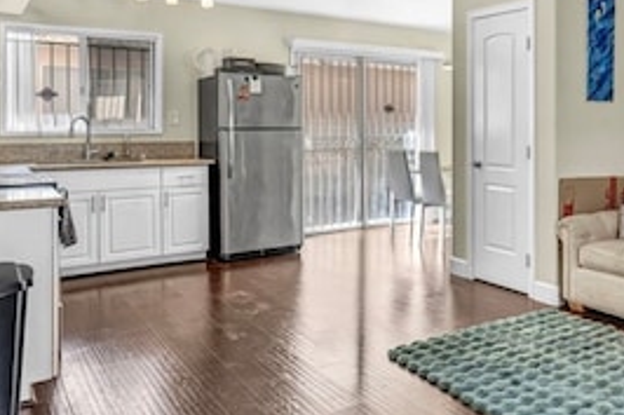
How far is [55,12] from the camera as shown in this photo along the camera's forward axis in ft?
19.6

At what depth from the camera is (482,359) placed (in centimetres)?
315

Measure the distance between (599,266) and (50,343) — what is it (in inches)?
115

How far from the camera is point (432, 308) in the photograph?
4172mm

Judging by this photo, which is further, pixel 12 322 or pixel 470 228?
pixel 470 228

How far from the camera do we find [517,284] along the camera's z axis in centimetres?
436

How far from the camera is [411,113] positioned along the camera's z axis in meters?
7.70

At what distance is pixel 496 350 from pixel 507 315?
69 centimetres

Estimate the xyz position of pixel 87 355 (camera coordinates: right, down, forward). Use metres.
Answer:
(-1.12, 0.76, 3.88)

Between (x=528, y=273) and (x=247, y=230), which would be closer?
(x=528, y=273)

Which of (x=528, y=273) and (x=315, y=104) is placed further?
(x=315, y=104)

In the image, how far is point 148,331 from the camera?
4207mm

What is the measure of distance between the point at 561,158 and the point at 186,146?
388cm

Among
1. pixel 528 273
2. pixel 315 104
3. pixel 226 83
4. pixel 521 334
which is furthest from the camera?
pixel 315 104

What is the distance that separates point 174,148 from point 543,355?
4392mm

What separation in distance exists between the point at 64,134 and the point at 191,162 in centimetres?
110

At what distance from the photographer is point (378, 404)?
284 cm

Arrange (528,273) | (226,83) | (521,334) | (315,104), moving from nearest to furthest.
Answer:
(521,334), (528,273), (226,83), (315,104)

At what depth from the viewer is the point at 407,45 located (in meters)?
7.34

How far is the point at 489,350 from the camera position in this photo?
3.27m

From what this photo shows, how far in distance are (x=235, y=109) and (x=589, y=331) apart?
149 inches

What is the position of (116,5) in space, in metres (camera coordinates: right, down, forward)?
(-1.70, -1.89, 6.11)

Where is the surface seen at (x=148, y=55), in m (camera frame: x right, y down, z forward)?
(-1.46, -1.50, 6.33)
